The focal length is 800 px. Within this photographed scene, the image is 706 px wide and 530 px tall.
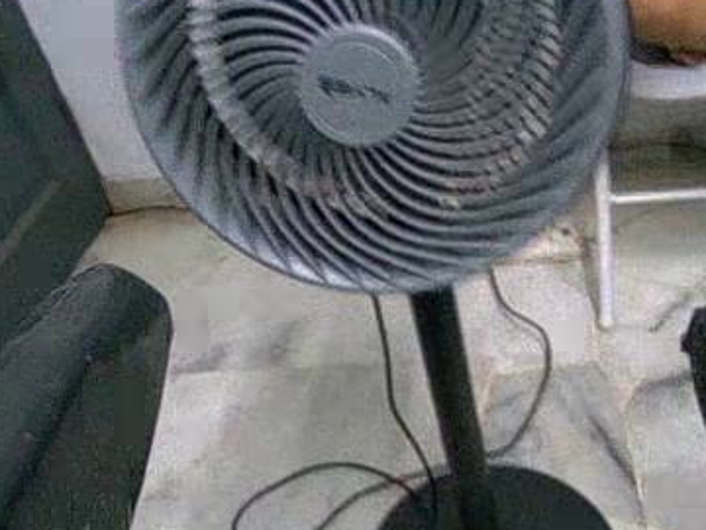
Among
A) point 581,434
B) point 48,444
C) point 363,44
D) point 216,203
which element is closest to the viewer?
point 48,444

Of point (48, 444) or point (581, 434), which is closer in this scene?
point (48, 444)

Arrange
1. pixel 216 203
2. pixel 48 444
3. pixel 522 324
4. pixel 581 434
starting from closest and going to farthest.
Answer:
pixel 48 444 → pixel 216 203 → pixel 581 434 → pixel 522 324

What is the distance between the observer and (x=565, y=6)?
14.34 inches

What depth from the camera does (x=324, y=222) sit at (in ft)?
1.49

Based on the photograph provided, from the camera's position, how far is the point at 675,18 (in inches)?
33.80

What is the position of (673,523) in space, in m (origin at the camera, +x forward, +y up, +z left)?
(0.889, -0.292, -0.363)

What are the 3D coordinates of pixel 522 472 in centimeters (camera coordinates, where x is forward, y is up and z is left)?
(95.9, -25.2, -20.6)

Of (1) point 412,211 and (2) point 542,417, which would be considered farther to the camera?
(2) point 542,417

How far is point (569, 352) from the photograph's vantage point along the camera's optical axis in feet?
3.63

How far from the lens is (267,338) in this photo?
1.26 meters

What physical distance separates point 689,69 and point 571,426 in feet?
1.50

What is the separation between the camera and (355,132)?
408 mm

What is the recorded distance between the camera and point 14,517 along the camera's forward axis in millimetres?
60

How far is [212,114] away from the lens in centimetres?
43.1

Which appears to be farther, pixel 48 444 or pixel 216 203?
pixel 216 203

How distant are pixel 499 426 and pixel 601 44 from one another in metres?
0.74

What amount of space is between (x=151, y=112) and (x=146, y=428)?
358 millimetres

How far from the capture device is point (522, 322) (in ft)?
3.83

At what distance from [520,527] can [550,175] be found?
618mm

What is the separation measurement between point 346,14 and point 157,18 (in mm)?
96

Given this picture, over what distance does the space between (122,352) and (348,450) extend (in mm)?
1008

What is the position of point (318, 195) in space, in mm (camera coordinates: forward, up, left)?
(442, 38, 19)
